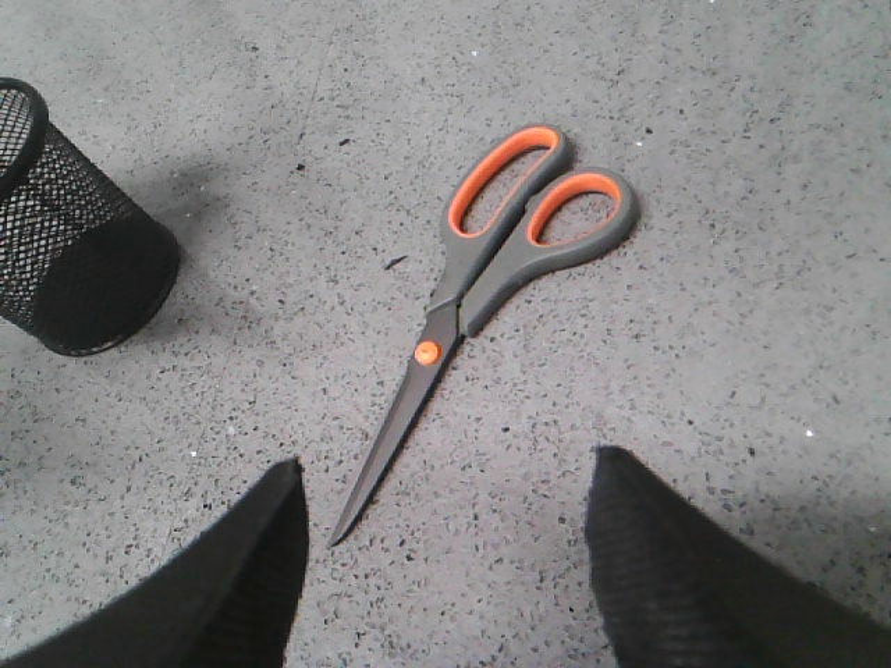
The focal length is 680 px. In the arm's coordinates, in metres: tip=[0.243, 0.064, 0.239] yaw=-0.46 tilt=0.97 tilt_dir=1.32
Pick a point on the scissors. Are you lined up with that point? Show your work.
Scissors: at (493, 260)
Going straight down, the gripper lands at: (570, 623)
Error right in the image: about -0.013 m
Error up in the image: about 0.139 m
Image right, in the arm's axes = (cos(yaw), sin(yaw)) = (cos(-0.46), sin(-0.46)) = (0.896, -0.444)
Image up, in the arm's axes = (-sin(yaw), cos(yaw)) = (0.444, 0.896)
Move = error right * image right + error up * image up = -0.013 * (0.896, -0.444) + 0.139 * (0.444, 0.896) = (0.050, 0.130) m
Target = tip + move = (0.243, 0.064) + (0.050, 0.130) = (0.293, 0.194) m
Length of the move = sqrt(0.050^2 + 0.130^2) = 0.139 m
Lined up (within 0.02 m)? 0.139 >= 0.02, so no
